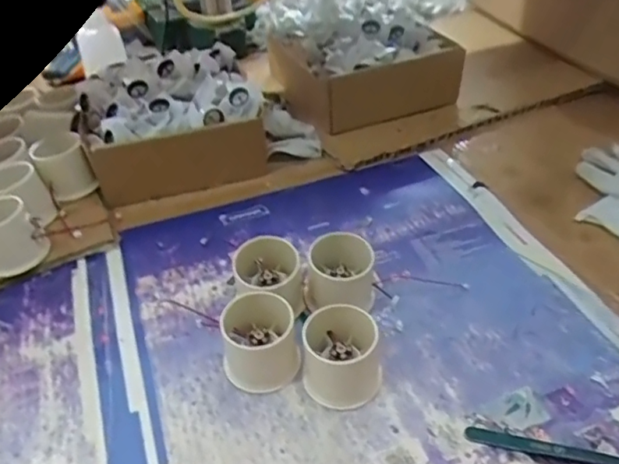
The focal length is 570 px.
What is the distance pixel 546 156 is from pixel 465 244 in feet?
0.577

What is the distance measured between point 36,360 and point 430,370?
29.7 cm

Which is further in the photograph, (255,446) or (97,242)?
(97,242)

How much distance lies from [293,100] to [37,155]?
12.48 inches

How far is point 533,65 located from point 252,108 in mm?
486

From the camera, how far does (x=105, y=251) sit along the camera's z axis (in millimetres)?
528

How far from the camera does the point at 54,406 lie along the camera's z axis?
40.8cm

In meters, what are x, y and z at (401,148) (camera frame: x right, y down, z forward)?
(0.101, -0.093, 0.631)

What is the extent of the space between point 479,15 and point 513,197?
49.2 centimetres

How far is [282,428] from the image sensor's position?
15.25 inches

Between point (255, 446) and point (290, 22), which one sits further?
point (290, 22)

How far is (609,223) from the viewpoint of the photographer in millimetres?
516

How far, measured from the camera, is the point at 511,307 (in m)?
0.454

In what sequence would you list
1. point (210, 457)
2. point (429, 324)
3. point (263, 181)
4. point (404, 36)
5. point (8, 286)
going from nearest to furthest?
point (210, 457) < point (429, 324) < point (8, 286) < point (263, 181) < point (404, 36)

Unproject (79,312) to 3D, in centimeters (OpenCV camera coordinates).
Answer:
(-18.9, 6.6, 46.9)

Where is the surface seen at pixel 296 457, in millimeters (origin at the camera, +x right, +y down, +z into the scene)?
(-8, 147, 371)

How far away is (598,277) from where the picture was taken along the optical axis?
18.76 inches

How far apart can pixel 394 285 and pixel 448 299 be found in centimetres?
4.6

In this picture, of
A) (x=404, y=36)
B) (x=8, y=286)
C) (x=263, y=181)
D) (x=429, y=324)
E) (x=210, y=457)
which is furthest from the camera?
(x=404, y=36)

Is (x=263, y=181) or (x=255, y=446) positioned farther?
(x=263, y=181)

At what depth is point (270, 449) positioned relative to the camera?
375 mm

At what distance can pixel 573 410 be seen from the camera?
38.3 cm

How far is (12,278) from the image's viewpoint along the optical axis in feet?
1.679
